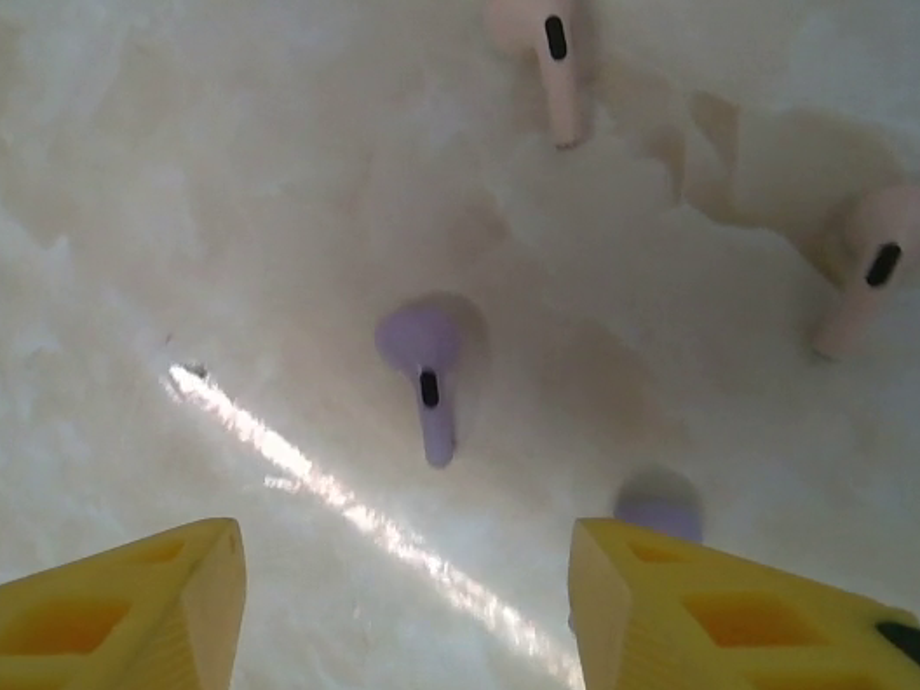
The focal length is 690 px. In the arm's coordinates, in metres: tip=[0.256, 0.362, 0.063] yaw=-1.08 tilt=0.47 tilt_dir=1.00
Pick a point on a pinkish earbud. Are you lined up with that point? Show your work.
Pinkish earbud: pixel (903, 225)
Spot straight below the gripper: (464, 450)
Gap right in the picture ≈ 0.078 m
Gap up in the picture ≈ 0.046 m
Picture right, in the arm's axes = (cos(yaw), sin(yaw)) = (cos(-1.08), sin(-1.08)) = (0.471, -0.882)
Picture up, in the arm's axes = (-sin(yaw), cos(yaw)) = (0.882, 0.471)
Move = gap right × picture right + gap up × picture up = 0.078 × (0.471, -0.882) + 0.046 × (0.882, 0.471) = (0.077, -0.047) m
Target = tip + move = (0.256, 0.362) + (0.077, -0.047) = (0.333, 0.315) m
Distance to move = √(0.077² + (-0.047)²) = 0.090 m
Lined up (within 0.02 m)? 0.090 ≥ 0.02, so no
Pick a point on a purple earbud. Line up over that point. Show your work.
Purple earbud: pixel (420, 337)
Spot straight below the gripper: (464, 450)
Gap right in the picture ≈ -0.007 m
Gap up in the picture ≈ 0.024 m
Picture right, in the arm's axes = (cos(yaw), sin(yaw)) = (cos(-1.08), sin(-1.08)) = (0.471, -0.882)
Picture up, in the arm's axes = (-sin(yaw), cos(yaw)) = (0.882, 0.471)
Move = gap right × picture right + gap up × picture up = -0.007 × (0.471, -0.882) + 0.024 × (0.882, 0.471) = (0.018, 0.017) m
Target = tip + move = (0.256, 0.362) + (0.018, 0.017) = (0.274, 0.379) m
Distance to move = √(0.018² + 0.017²) = 0.025 m
Already lined up (within 0.02 m)? 0.025 ≥ 0.02, so no
